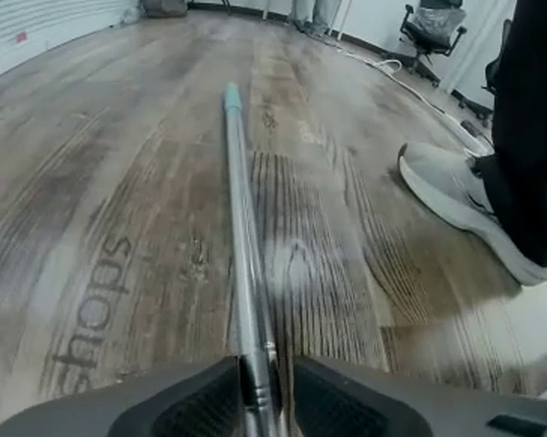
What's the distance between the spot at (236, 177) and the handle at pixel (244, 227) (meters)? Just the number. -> 0.047
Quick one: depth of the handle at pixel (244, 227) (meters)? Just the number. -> 0.149
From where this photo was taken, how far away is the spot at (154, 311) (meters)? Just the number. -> 0.101
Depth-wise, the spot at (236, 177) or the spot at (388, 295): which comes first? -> spot at (388, 295)
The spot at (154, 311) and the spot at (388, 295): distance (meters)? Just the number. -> 0.146
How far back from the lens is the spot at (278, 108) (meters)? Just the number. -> 0.299
